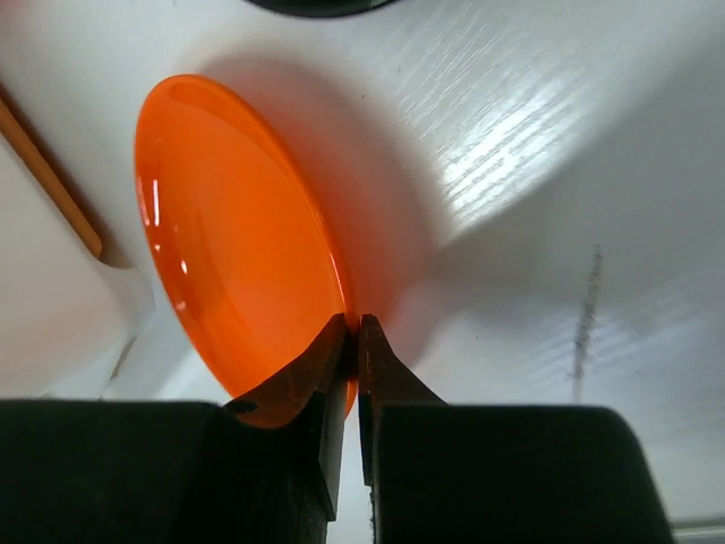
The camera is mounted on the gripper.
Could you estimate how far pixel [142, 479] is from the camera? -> roughly 30 mm
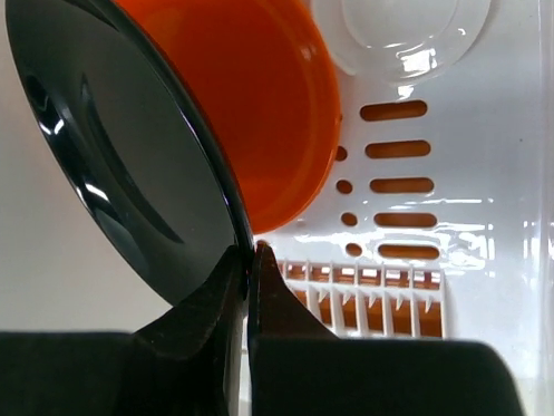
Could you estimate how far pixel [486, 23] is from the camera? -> roughly 170 mm
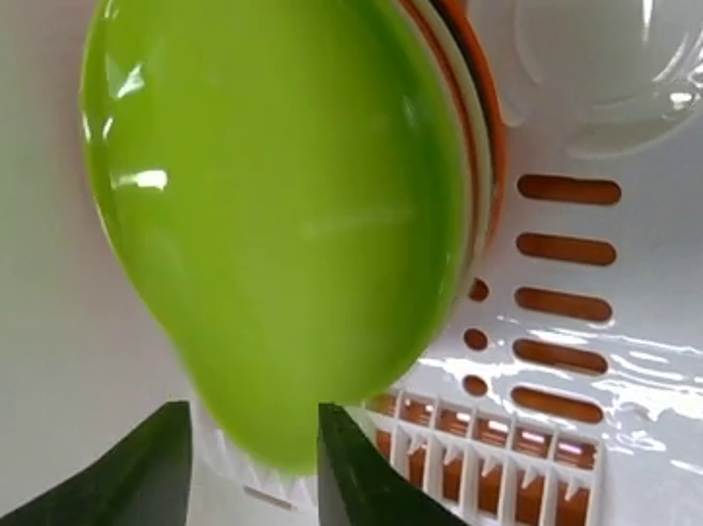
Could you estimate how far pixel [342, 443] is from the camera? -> roughly 116 mm
